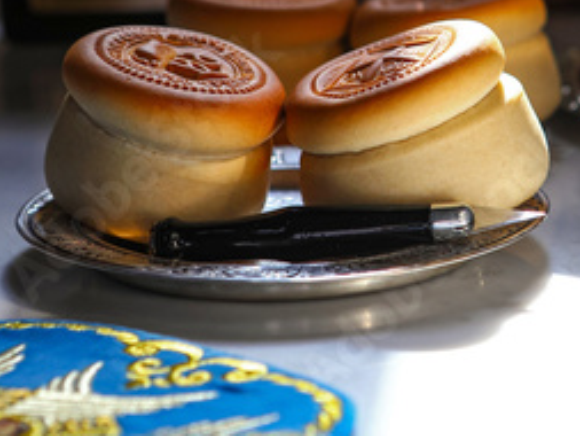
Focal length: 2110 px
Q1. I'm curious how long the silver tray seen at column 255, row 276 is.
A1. 14.2 cm

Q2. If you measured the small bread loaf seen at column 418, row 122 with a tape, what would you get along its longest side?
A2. 7.4 cm

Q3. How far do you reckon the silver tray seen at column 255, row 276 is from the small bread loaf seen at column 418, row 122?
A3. 7.1 cm

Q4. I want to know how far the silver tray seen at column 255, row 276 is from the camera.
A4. 58.4 cm

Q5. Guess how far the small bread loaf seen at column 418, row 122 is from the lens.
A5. 62.0 cm

